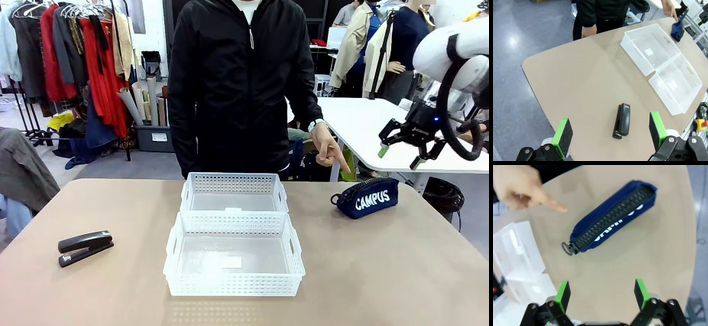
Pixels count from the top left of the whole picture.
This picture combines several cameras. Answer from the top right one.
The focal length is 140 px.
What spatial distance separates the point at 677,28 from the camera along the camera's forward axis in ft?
2.842

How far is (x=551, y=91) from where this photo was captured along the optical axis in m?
0.454

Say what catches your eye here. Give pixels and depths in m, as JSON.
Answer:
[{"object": "black desk stapler", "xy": [623, 120], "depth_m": 0.439}]

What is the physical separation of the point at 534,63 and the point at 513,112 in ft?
3.019

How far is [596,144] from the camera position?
0.426 meters

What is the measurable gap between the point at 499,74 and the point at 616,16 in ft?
4.109

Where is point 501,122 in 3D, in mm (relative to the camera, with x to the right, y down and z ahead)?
(-878, 385, 1034)

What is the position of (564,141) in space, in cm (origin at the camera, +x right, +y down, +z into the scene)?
(-3.1, 5.3, 11.4)

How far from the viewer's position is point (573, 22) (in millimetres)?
1867

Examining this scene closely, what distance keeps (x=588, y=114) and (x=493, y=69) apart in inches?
52.82

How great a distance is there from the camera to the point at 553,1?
1.969m

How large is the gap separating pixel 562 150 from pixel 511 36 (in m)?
1.821

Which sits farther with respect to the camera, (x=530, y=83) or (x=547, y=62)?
(x=547, y=62)

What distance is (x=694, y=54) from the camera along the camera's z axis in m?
0.897

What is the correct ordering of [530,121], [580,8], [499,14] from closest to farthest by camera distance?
[580,8] < [530,121] < [499,14]

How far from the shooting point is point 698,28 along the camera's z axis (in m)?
2.993

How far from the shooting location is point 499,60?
1.280 metres

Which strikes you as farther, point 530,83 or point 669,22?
point 669,22
